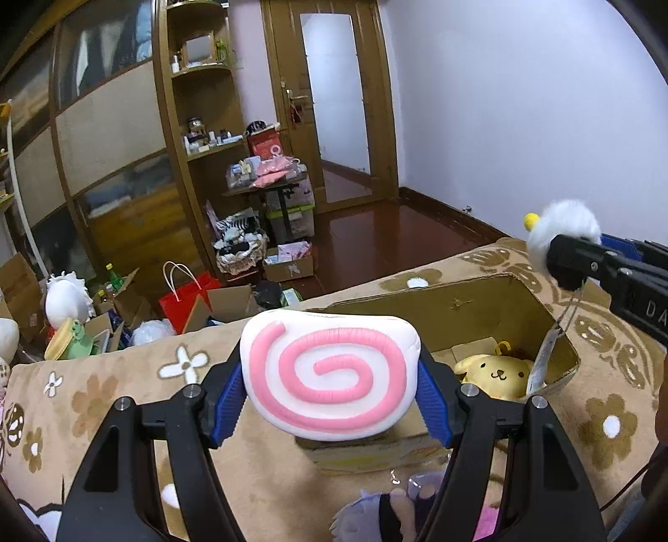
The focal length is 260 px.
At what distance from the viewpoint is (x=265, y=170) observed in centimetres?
102.9

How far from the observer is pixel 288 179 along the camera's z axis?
106.0cm

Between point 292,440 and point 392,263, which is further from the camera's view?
point 392,263

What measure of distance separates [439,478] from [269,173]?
1.112m

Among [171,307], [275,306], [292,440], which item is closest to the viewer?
[292,440]

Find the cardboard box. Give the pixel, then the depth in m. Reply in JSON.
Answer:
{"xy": [480, 300], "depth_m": 0.258}

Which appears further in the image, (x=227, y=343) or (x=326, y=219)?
(x=326, y=219)

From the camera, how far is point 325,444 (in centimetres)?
13.6

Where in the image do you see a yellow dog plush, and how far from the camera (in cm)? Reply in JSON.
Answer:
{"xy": [495, 371], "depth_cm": 20.8}

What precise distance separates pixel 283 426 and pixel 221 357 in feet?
1.000

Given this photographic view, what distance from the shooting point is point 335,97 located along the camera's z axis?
1585mm

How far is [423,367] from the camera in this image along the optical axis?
0.090m

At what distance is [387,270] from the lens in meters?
1.283

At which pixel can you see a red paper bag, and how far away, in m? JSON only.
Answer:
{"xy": [188, 292], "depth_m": 0.794}

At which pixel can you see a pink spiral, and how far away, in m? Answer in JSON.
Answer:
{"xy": [330, 375], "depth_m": 0.091}

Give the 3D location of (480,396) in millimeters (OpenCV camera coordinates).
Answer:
(50, 41, 68)

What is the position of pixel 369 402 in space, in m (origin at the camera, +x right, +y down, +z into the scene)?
(0.015, 0.049, 0.088)

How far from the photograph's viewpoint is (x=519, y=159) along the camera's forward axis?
94.9cm

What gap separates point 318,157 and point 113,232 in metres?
1.451

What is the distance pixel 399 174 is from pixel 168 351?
213.8 centimetres

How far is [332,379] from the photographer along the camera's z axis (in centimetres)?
9.0

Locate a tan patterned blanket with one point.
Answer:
[105,400]
